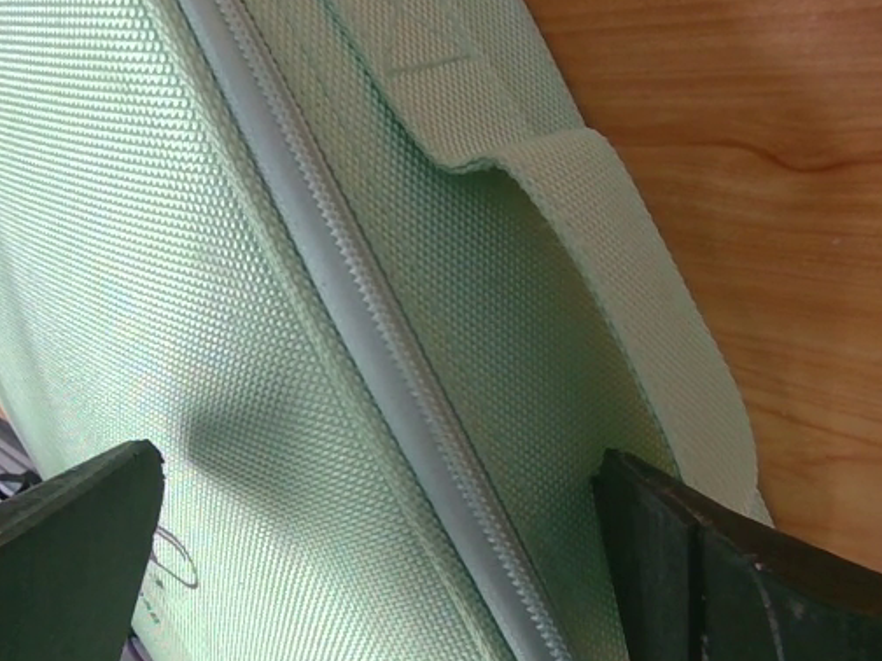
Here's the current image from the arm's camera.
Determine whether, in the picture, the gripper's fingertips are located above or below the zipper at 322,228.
The gripper's fingertips appear below the zipper at 322,228 in the picture.
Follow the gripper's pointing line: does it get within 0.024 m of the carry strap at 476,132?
No.
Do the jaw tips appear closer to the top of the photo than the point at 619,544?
Yes.
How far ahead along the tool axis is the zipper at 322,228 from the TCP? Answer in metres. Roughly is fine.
0.01 m more.
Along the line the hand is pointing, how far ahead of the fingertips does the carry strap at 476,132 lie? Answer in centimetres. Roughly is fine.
Approx. 3 cm.
